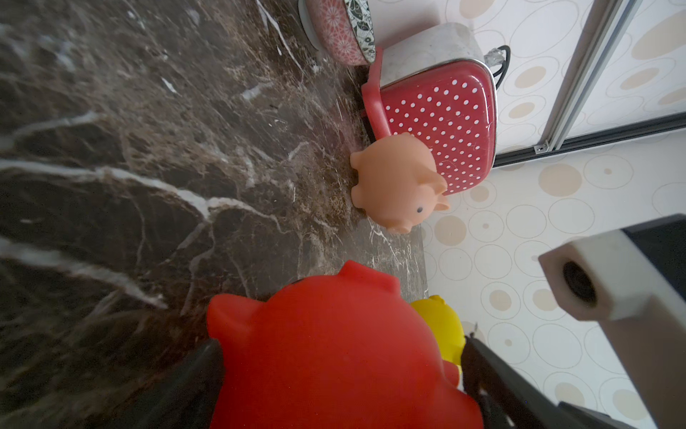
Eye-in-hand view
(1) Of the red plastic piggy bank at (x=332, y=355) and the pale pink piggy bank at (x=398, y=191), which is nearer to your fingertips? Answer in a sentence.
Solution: The red plastic piggy bank is closer.
